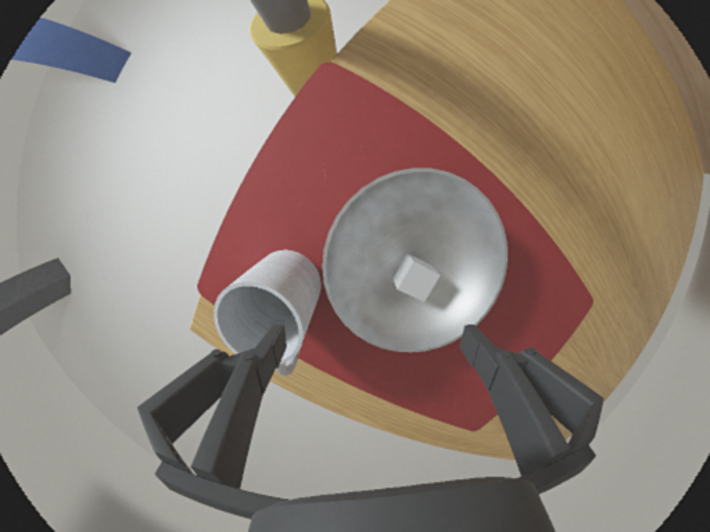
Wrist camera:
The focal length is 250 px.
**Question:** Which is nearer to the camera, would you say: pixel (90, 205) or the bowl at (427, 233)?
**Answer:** the bowl at (427, 233)

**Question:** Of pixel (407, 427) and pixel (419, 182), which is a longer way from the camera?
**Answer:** pixel (407, 427)

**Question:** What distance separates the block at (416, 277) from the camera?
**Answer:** ~22.6cm

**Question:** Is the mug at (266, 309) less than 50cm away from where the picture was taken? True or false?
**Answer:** true

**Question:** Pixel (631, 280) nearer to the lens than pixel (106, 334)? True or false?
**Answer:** true

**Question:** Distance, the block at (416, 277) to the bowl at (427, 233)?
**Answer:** ~5.1cm

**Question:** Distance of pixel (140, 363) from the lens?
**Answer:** ~145.6cm

